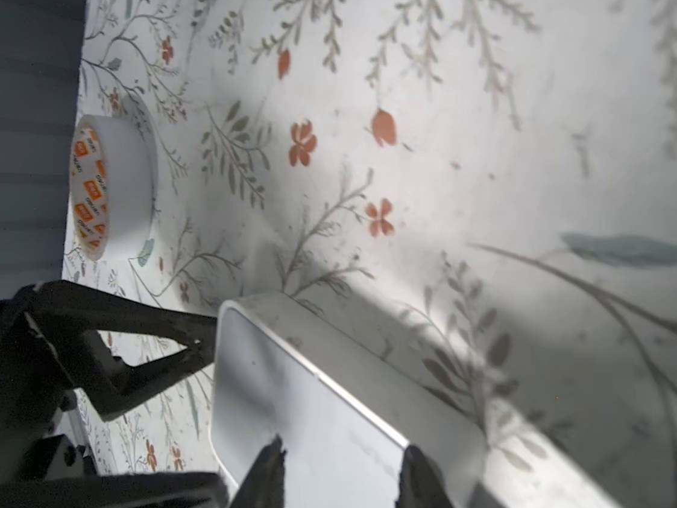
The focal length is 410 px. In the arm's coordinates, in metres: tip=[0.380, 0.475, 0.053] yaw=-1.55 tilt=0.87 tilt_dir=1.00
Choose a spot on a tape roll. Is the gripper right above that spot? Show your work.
Tape roll: at (115, 189)
Going straight down, the gripper lands at: (382, 439)
Offset right in the image: about -0.199 m
Offset up in the image: about 0.074 m
Image right, in the arm's axes = (cos(yaw), sin(yaw)) = (cos(-1.55), sin(-1.55)) = (0.021, -1.000)
Image up, in the arm's axes = (-sin(yaw), cos(yaw)) = (1.000, 0.021)
Move = offset right * image right + offset up * image up = -0.199 * (0.021, -1.000) + 0.074 * (1.000, 0.021) = (0.070, 0.201) m
Goal = tip + move = (0.380, 0.475) + (0.070, 0.201) = (0.450, 0.676) m
Length of the move = sqrt(0.070^2 + 0.201^2) = 0.213 m
Lined up (within 0.02 m)? 0.213 >= 0.02, so no
